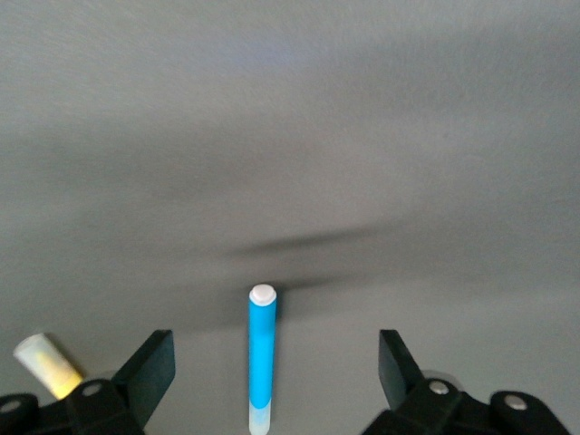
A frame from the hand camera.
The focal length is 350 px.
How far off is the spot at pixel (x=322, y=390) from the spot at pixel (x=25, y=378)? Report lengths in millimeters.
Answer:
200 millimeters
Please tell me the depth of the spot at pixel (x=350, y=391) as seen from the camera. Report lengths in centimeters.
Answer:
25.0 centimeters
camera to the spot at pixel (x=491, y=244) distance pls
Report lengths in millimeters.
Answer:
197 millimeters
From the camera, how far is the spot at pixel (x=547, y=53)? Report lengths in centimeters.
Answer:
15.2 centimeters
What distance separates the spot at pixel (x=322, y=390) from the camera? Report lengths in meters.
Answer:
0.248 meters
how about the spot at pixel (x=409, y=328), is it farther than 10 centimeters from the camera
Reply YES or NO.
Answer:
YES
